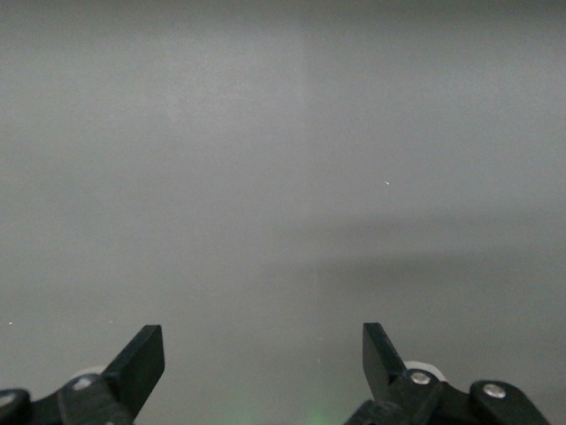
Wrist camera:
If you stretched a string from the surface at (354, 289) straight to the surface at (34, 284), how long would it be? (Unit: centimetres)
57.0 cm.

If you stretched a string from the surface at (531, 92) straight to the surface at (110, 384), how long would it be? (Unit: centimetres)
64.8 cm.

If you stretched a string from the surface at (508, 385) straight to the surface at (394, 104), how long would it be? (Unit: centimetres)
49.8 cm.

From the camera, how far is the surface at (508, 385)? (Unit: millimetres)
99 mm.

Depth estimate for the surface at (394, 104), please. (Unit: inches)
20.9 in.

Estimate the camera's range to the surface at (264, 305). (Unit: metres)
0.607 m.

